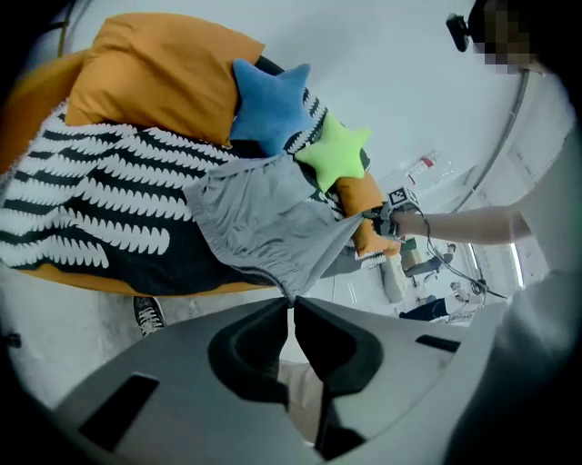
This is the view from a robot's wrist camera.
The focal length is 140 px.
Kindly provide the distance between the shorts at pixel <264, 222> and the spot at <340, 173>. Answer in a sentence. In the real scene, the shorts at pixel <264, 222> and the spot at <340, 173> are separated by 472 mm, point to point.
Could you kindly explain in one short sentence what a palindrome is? A palindrome is a word or phrase that reads the same forwards and backwards.
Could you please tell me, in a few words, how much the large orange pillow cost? Sorry, the photo can't show its price.
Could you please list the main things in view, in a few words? Cushions, a patterned blanket, grey clothing, a gripper, a shoe and people.
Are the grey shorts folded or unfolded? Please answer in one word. Unfolded
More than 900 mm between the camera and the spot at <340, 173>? No.
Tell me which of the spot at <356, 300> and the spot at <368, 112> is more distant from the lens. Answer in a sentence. Given the spot at <356, 300> and the spot at <368, 112>, the farther one from the lens is the spot at <356, 300>.
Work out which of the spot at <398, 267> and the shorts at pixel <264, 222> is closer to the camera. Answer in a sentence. The spot at <398, 267> and the shorts at pixel <264, 222> differ in depth, and the closer of them is the shorts at pixel <264, 222>.
